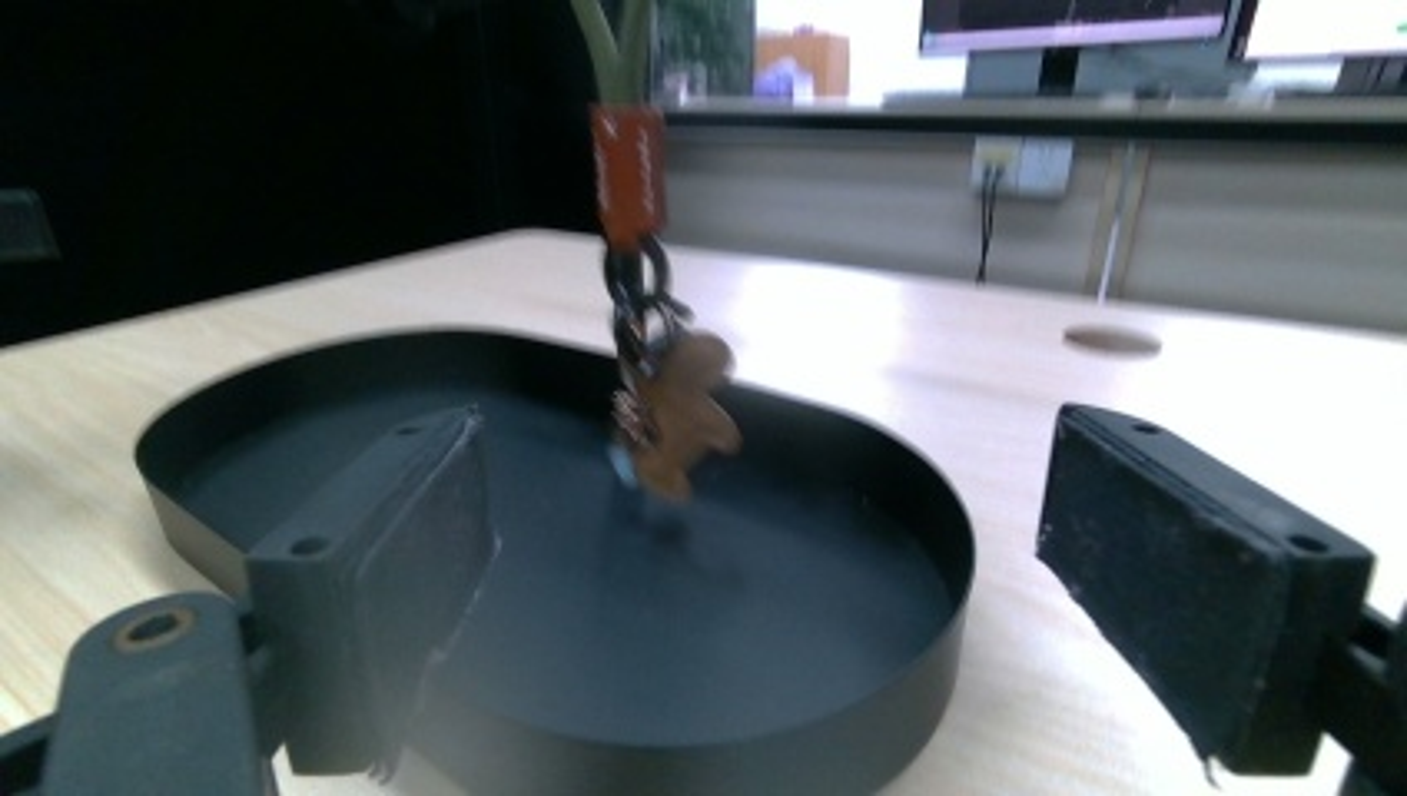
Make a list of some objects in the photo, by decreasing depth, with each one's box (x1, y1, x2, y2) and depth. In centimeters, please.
white wall socket: [969, 136, 1072, 199], 129.5 cm
keychain with brown charm: [617, 332, 740, 501], 22.3 cm
black oval tray: [136, 332, 976, 796], 19.1 cm

